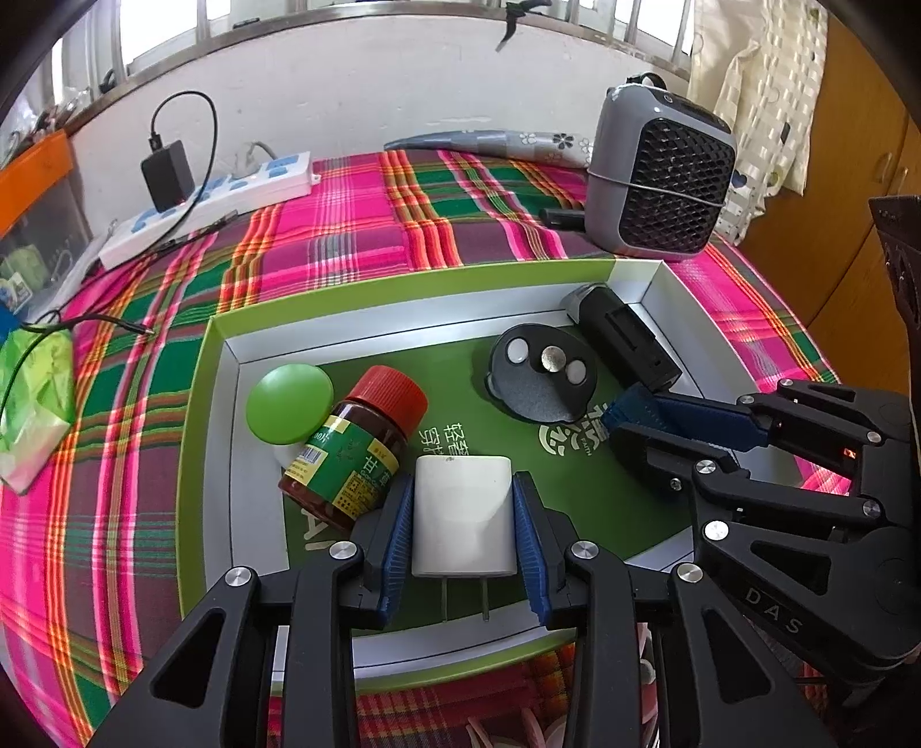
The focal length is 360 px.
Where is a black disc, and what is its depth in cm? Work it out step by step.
Position in the image: (541, 374)
Endpoints: (531, 422), (553, 326)
Size in pixels = √((553 − 531)² + (422 − 326)²) = 98 px
Actual size ≈ 4.1 cm
Distance from the camera = focal length × actual size ÷ size in pixels = 360 × 4.1 ÷ 98 = 15.1 cm
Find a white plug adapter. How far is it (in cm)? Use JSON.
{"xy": [462, 518], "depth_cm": 10.4}
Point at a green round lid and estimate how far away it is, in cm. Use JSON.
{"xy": [289, 403], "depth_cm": 11.0}
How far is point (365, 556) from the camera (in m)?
0.078
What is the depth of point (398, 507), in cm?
9.6
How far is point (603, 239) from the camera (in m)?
0.217
